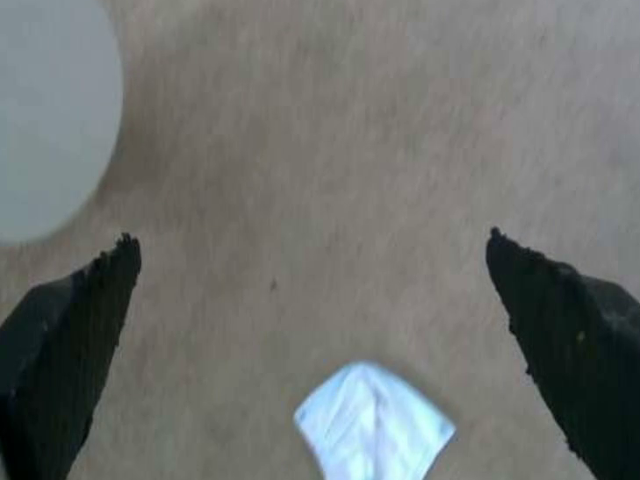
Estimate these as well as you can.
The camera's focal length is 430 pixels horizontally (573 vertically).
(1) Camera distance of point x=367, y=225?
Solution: 46.6 centimetres.
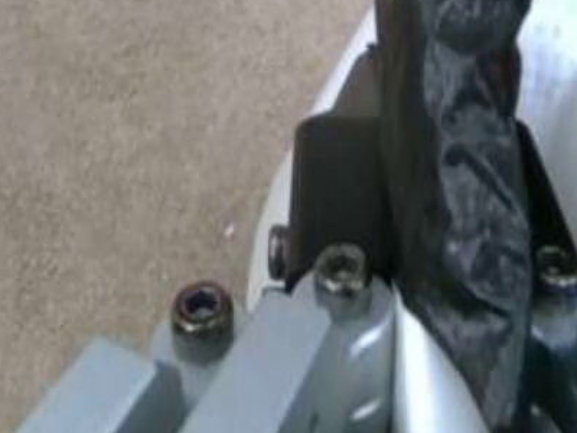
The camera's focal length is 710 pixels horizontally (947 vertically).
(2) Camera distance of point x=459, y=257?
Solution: 8.7 centimetres.
